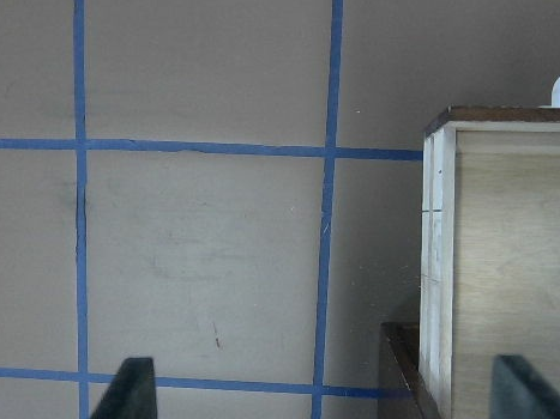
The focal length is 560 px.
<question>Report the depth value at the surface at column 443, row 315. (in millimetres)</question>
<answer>380 mm</answer>
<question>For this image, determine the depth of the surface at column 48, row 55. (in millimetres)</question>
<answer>529 mm</answer>
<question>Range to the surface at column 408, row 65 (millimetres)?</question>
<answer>515 mm</answer>
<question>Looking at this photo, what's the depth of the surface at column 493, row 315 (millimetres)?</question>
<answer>416 mm</answer>
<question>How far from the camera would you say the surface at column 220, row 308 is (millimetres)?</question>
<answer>545 mm</answer>
